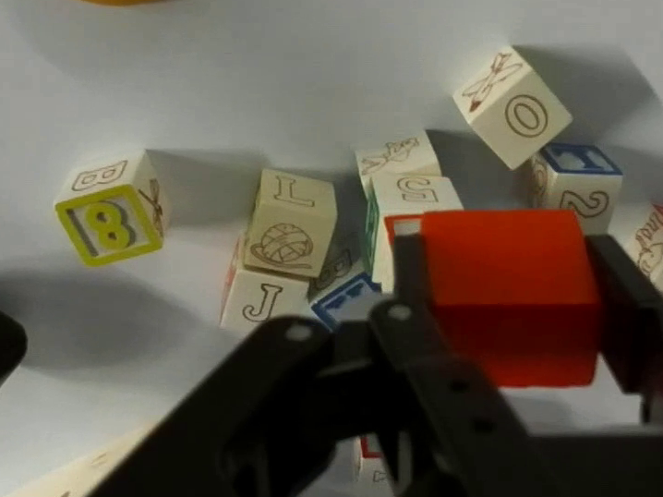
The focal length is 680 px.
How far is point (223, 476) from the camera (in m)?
0.087
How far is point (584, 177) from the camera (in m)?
0.273
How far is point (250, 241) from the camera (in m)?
0.266
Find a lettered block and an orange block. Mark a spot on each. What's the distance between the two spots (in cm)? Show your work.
Lettered block: pixel (516, 115), depth: about 25.8 cm
Orange block: pixel (512, 286), depth: about 15.1 cm
Gap in the image plane: about 5.6 cm
Depth gap = 25.8 - 15.1 = 10.7 cm
Total distance = sqrt(gap in the image plane^2 + depth gap^2) = sqrt(5.6^2 + 10.7^2) = 12.1 cm
